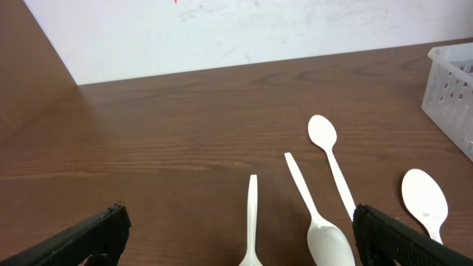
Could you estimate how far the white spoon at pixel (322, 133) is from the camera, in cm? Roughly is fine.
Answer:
35 centimeters
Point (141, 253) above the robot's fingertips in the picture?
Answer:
no
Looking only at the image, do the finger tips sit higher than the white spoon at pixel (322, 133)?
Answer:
no
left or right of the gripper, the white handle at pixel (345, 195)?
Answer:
right
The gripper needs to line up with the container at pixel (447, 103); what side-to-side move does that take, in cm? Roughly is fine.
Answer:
right 27 centimeters
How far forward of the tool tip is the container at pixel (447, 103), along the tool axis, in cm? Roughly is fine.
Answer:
22 centimeters
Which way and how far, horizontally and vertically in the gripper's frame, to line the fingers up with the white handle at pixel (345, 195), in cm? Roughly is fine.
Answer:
right 12 centimeters / down 11 centimeters
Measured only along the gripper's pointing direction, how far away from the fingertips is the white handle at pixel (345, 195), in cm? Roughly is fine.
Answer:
14 centimeters
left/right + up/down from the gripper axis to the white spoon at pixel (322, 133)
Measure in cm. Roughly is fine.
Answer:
right 12 centimeters / down 8 centimeters
